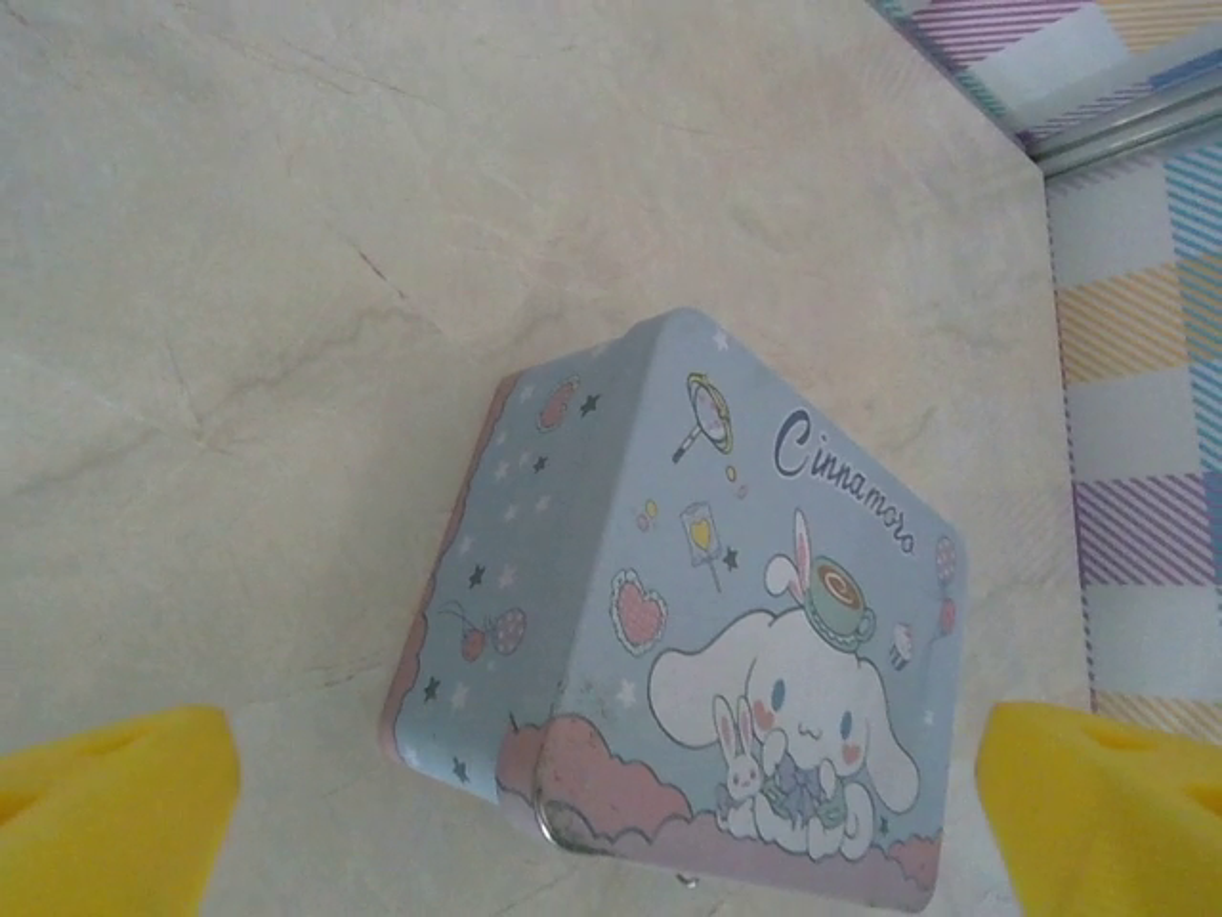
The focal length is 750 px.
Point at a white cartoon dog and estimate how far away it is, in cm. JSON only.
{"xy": [783, 698], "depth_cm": 19.9}
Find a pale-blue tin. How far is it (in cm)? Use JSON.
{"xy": [592, 535], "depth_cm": 16.5}
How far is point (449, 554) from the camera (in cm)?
21.2
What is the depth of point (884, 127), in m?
0.447
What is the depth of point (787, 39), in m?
0.383
